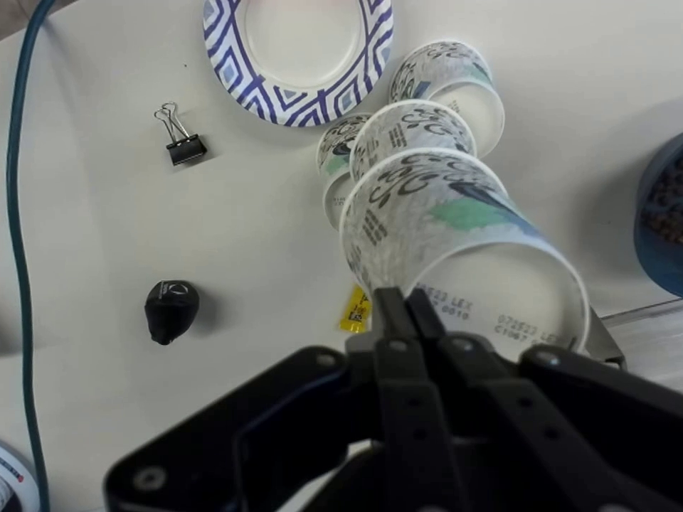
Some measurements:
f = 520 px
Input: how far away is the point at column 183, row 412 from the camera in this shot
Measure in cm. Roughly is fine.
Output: Roughly 67 centimeters.
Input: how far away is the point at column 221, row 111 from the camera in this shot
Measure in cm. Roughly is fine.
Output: Roughly 48 centimeters.
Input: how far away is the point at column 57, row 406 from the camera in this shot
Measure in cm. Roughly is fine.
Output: Roughly 67 centimeters.
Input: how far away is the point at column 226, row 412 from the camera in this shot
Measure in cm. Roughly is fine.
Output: Roughly 10 centimeters.
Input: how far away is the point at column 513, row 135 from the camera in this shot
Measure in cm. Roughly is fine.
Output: Roughly 49 centimeters.
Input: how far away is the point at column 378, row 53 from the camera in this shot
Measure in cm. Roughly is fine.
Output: Roughly 42 centimeters.
